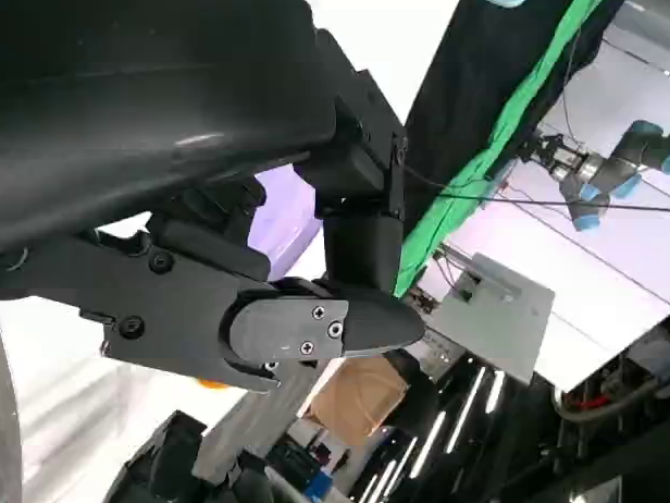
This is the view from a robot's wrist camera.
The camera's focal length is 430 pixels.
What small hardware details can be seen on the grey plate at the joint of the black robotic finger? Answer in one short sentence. The grey plate has several small screw heads on it.
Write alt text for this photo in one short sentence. A black robotic hand seen close up in a tilted view of a cluttered workshop with another robot arm in the background.
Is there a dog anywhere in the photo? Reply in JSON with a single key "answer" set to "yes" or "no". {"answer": "no"}
Is point column 605, row 59 more remote from the camera than point column 321, row 439? Yes or no? No.
Going by depth from the camera, is the point located at column 288, row 209 the nearer one relative to point column 510, row 397? Yes or no? Yes.
